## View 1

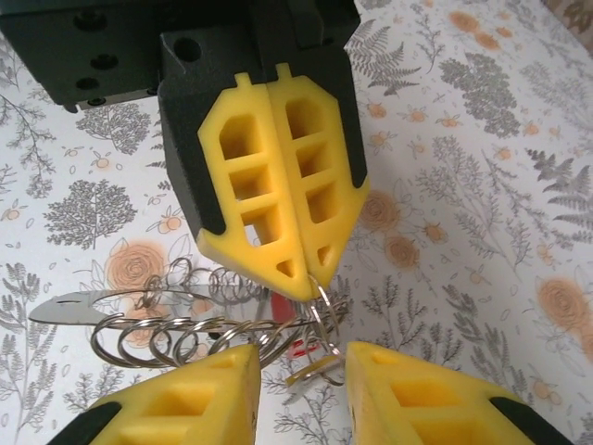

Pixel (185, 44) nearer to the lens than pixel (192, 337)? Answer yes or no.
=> yes
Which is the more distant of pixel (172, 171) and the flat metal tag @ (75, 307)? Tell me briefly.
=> That's the flat metal tag @ (75, 307).
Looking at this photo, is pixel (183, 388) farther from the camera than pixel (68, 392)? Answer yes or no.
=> no
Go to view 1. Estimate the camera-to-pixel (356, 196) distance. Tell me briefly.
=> Its depth is about 4.3 in.
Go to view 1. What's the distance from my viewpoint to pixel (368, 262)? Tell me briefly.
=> I'd estimate 11.3 in.
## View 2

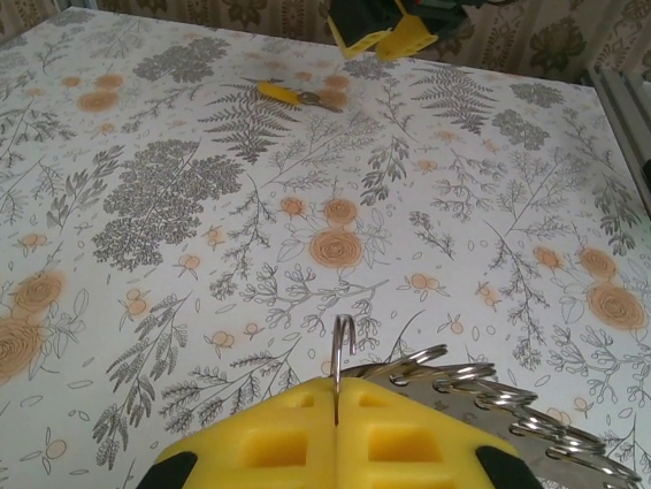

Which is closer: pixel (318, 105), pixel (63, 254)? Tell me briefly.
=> Pretty sure it's pixel (63, 254).
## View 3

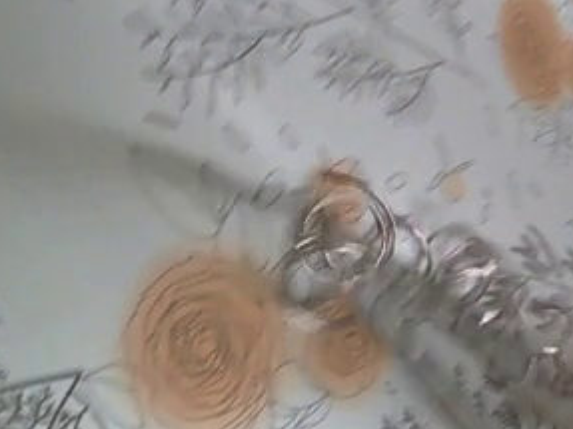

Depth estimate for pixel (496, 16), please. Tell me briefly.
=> Its depth is about 10.3 in.
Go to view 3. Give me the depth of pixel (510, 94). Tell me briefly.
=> I'd say 10.3 in.
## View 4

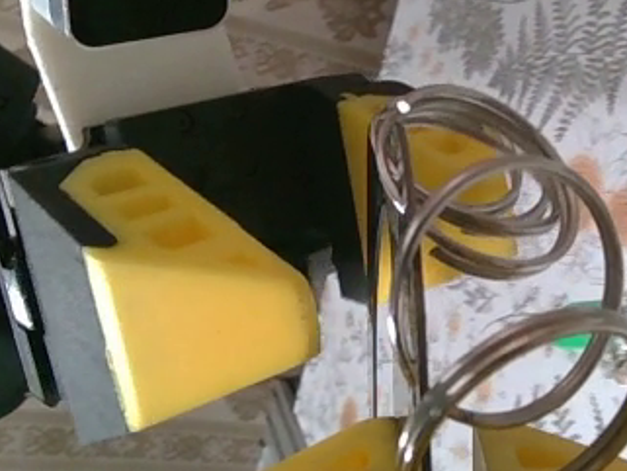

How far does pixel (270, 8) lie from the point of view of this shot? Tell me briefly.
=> 29.5 in from the camera.
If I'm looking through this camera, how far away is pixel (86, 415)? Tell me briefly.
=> Pixel (86, 415) sits about 6.2 in away.
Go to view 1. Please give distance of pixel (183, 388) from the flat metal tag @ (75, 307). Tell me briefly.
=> It comes to 8.4 in.
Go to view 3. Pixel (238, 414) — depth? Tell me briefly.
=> It's roughly 6.9 in from the lens.
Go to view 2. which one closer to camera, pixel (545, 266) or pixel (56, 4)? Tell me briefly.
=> Going with pixel (545, 266).
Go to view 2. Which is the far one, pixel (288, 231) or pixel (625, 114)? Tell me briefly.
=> Pixel (625, 114), it's more distant.
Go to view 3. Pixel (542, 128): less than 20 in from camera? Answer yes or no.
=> yes
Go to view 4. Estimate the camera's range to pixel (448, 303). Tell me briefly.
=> Looks like 19.8 in.
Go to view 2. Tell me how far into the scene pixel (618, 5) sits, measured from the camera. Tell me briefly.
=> Maybe 20.5 in.
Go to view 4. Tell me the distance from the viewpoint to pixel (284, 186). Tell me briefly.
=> Pixel (284, 186) sits about 8.5 in away.
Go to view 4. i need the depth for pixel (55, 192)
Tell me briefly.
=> Maybe 6.1 in.
